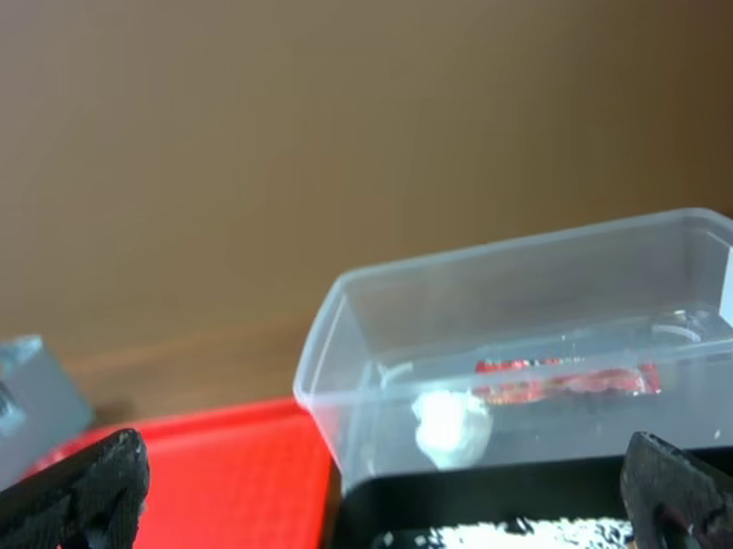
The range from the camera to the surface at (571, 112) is 21 inches.
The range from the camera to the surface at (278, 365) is 21 inches.
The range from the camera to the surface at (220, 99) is 22 inches.
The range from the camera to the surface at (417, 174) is 23 inches.
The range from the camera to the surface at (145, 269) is 25 inches.
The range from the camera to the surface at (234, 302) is 26 inches.
